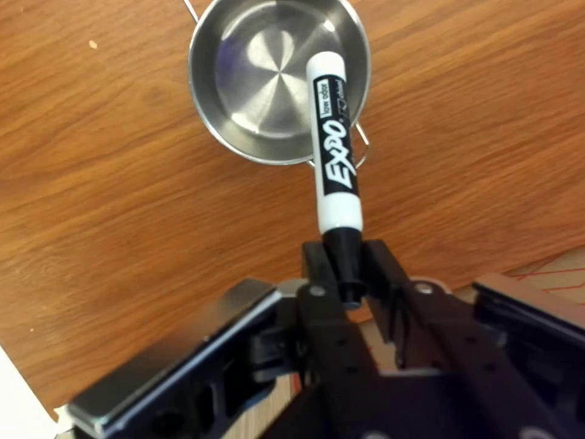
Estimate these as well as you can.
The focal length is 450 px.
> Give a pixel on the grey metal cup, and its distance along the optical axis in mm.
[214, 115], 265 mm
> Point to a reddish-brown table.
[126, 244]
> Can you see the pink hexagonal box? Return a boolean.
false
